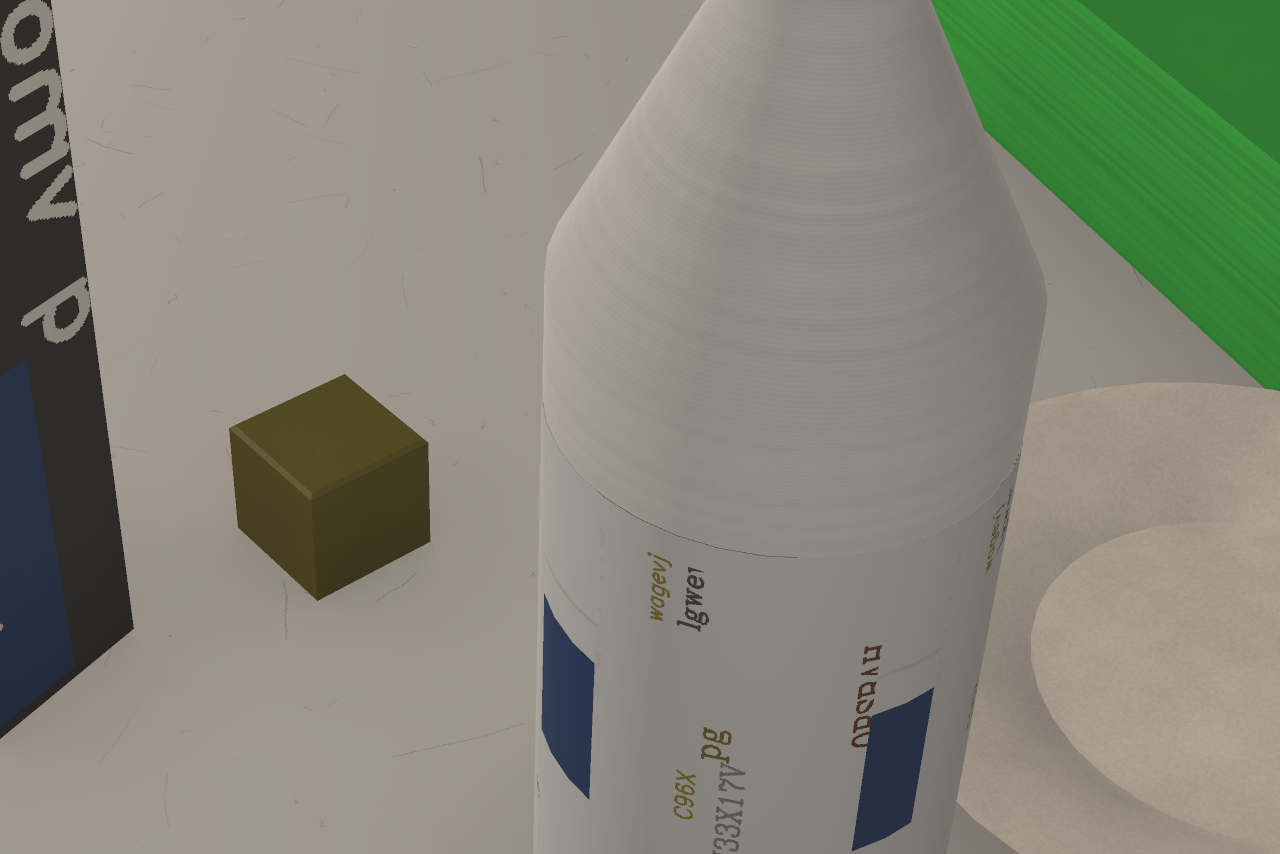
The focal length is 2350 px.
Let me check the distance from the point at x=39, y=279 to the cube at x=331, y=485. Answer in centimeters. A rough figure will do.

8 centimeters

the point at x=39, y=279 further from lens than the point at x=582, y=702

yes

Any idea how far the point at x=1077, y=313 is from the point at x=234, y=24 (centimeters)? A rough figure will do.

It's about 25 centimeters.

Could you work out the distance between the point at x=838, y=837 and the point at x=617, y=96 (centimeters)? A rough figure will do.

About 32 centimeters, straight-line.

I'd like to know the distance between the point at x=545, y=340 and the point at x=582, y=702. Answer in centimeters. A rough figure will do.

Close to 6 centimeters.

For the cube at x=331, y=485 and the point at x=838, y=837, which is farther from the camera?

My answer is the cube at x=331, y=485.

does the point at x=234, y=24 sit further than 32 centimeters away from the lens

yes

Is the point at x=1077, y=313 less than 23 centimeters out from the lens?

no

